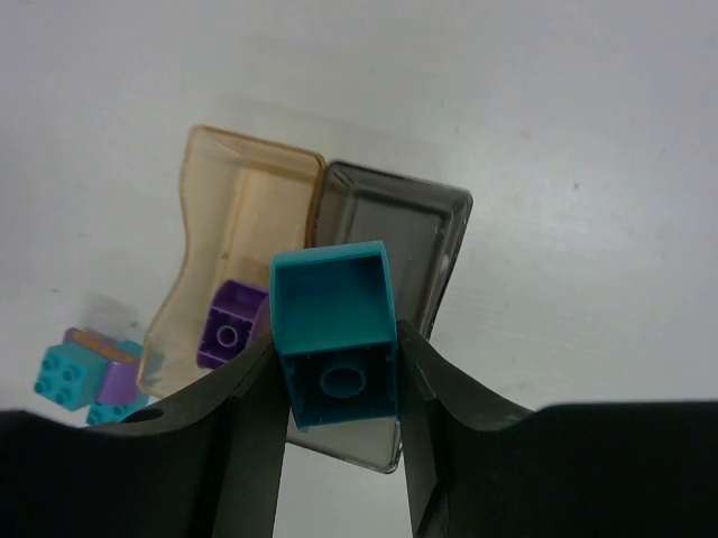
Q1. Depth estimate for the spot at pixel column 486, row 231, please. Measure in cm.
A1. ~28.9 cm

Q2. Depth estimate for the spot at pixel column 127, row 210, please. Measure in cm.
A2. ~32.5 cm

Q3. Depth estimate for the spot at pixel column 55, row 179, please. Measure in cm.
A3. ~33.2 cm

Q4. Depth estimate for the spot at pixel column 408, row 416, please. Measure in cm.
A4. ~10.1 cm

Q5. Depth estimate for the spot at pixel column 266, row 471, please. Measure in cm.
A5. ~9.8 cm

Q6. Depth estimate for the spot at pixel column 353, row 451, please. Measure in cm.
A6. ~24.9 cm

